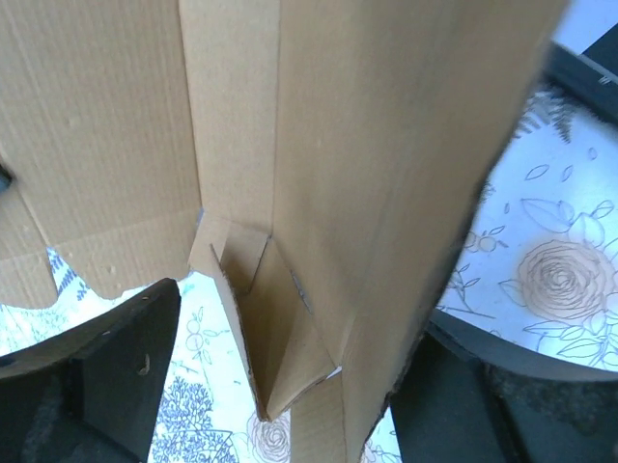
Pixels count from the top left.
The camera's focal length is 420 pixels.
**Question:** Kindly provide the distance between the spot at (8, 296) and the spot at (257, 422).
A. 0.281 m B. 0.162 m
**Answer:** B. 0.162 m

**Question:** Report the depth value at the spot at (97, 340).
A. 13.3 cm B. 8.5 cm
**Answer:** B. 8.5 cm

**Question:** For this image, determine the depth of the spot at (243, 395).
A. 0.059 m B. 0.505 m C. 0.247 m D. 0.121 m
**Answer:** C. 0.247 m

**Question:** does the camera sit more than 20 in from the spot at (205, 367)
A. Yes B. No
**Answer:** B. No

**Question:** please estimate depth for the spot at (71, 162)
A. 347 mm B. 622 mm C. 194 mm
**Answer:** C. 194 mm

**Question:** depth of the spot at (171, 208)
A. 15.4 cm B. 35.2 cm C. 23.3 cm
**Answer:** C. 23.3 cm

